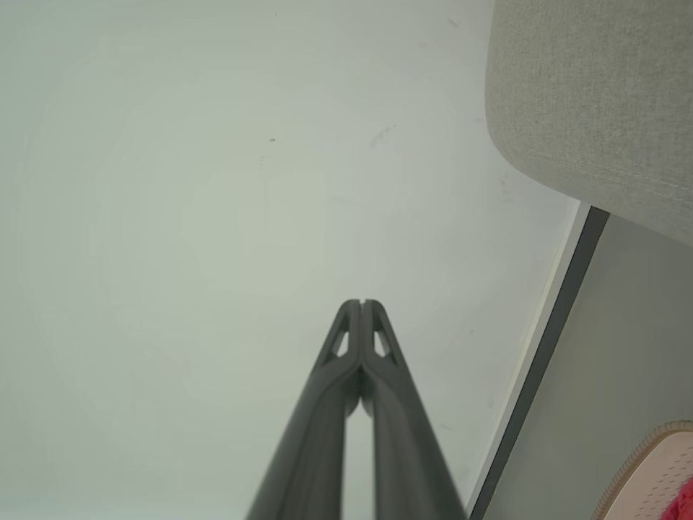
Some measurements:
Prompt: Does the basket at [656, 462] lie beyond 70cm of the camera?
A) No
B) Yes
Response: A

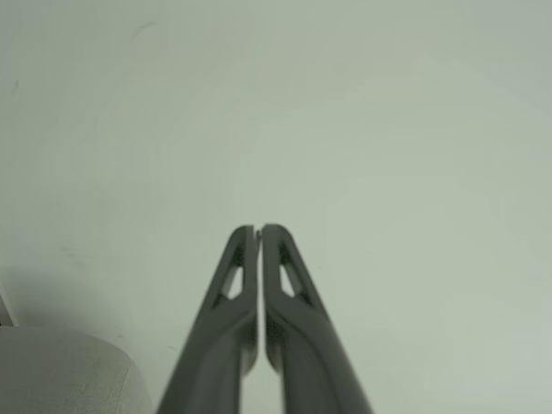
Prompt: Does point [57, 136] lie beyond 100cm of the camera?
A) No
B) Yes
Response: A

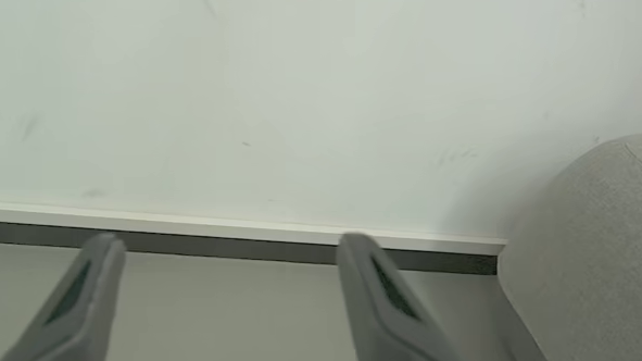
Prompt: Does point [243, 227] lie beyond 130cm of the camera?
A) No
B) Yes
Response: A

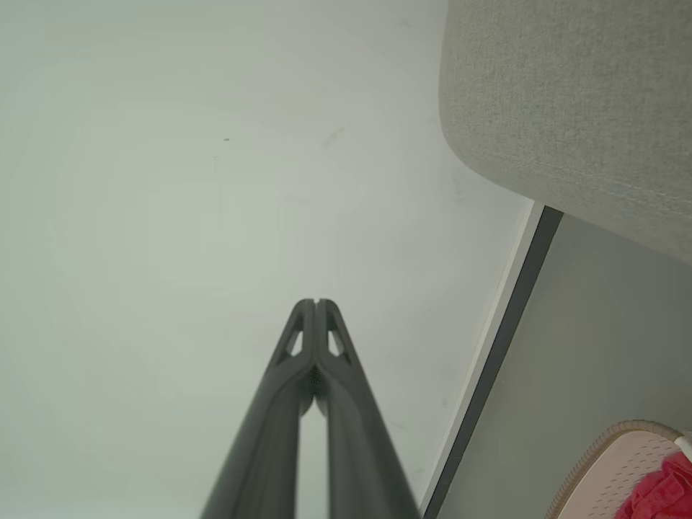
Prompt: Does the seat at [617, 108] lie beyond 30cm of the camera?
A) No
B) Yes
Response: A

